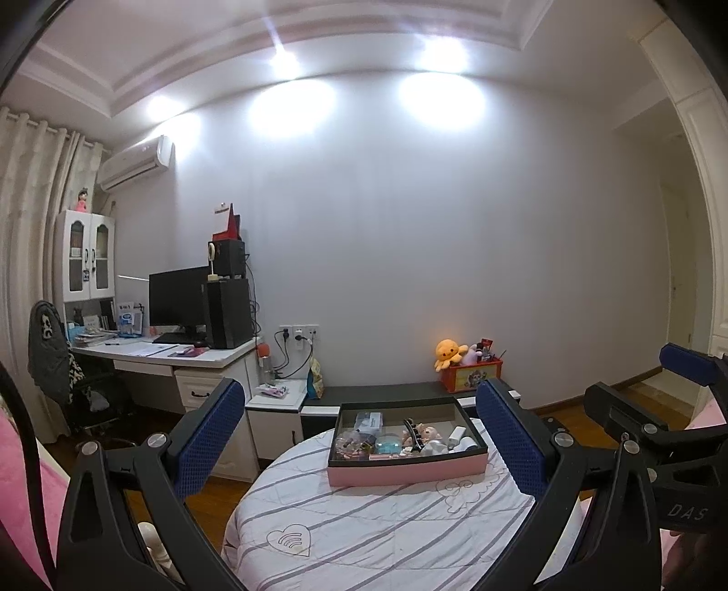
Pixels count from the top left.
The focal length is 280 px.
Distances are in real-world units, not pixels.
d(the spot at (x=275, y=303), the spot at (x=246, y=287)): 20 cm.
line length the spot at (x=396, y=218) to the spot at (x=350, y=523): 152 cm.
depth at the spot at (x=396, y=218): 159 cm.
the spot at (x=591, y=318) depth estimate: 155 cm.
closest between the spot at (x=583, y=188) and the spot at (x=350, y=523): The spot at (x=350, y=523).
